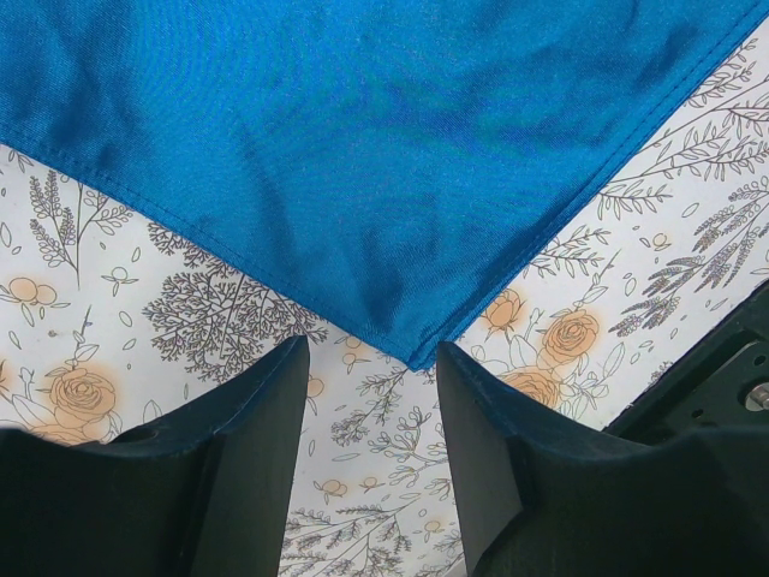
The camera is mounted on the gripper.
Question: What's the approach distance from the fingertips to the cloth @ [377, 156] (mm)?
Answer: 65

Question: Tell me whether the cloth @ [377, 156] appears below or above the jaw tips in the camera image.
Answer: above

